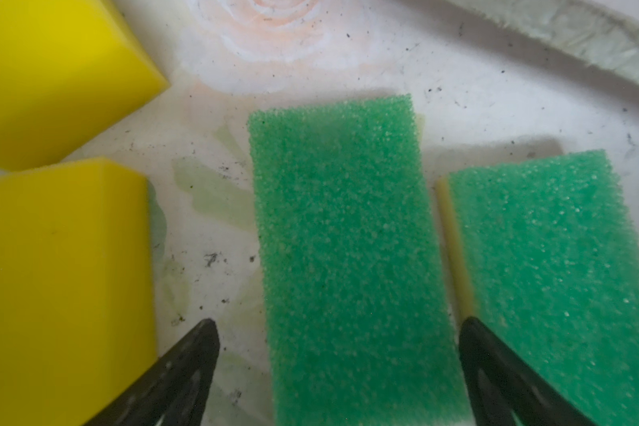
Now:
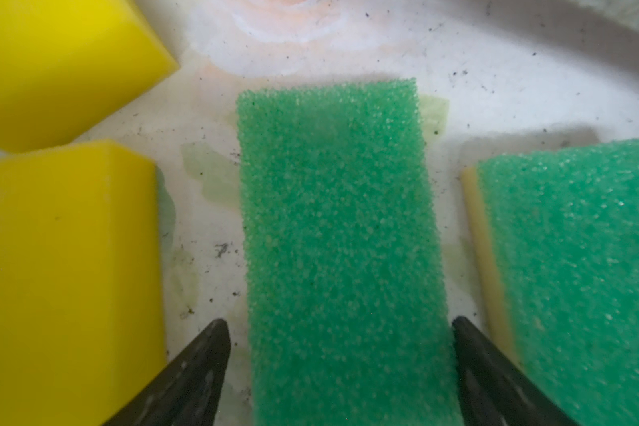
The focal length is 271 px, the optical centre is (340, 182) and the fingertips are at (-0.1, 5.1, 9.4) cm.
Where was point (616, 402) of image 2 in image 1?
[574, 391]
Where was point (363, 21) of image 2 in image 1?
[345, 41]
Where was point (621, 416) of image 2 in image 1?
[578, 404]
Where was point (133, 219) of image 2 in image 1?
[126, 232]
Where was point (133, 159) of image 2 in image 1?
[126, 174]
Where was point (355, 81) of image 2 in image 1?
[355, 98]
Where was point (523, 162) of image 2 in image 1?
[489, 173]
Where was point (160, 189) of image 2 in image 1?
[151, 203]
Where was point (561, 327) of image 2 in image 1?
[524, 324]
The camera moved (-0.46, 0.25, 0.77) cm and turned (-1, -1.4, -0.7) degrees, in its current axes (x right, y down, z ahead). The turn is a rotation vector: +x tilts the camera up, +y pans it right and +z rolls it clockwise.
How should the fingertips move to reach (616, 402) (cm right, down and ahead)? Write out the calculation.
Same point in image 1: (574, 391)
Lens distortion: small
With the camera's turn undone = (574, 391) rotated by (1, 1.4, 0.7) degrees = (580, 391)
Parallax in x = 580 - 616 = -36 px
Pixels from centre = 580 - 340 = 240 px
Depth = (focal length · move right - pixels from centre · move ahead) / parallax = (271 · (-0.46) - 240 · 0.77) / (-36) = (-124.66 - 184.8) / (-36) = -309.46 / (-36) = 8.6 cm
Right of the camera ≈ 8.8 cm
Down from the camera ≈ 6.6 cm
From the fingertips = (right, down, depth) - fingertips = (8.8, 6.6, 8.6) - (-0.1, 5.1, 9.4) = (8.9, 1.5, -0.8) cm
Is that point where the fingertips would close? no
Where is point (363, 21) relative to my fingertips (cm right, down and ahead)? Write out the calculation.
Same point in image 1: (345, 41)
Lens distortion: small
With the camera's turn undone = (345, 41) rotated by (1, 1.4, 0.7) degrees = (353, 35)
Parallax in y = 35 - 21 = 14 px
Pixels from centre = 35 - 182 = -147 px
Depth = (focal length · move down - pixels from centre · move ahead) / parallax = (271 · 0.25 - (-147) · 0.77) / 14 = (67.75 - (-113.19)) / 14 = 180.94 / 14 = 12.9 cm
Right of the camera ≈ 1.1 cm
Down from the camera ≈ -7.2 cm
From the fingertips = (right, down, depth) - fingertips = (1.1, -7.2, 12.9) - (-0.1, 5.1, 9.4) = (1.2, -12.3, 3.5) cm
Is that point where the fingertips would close? no
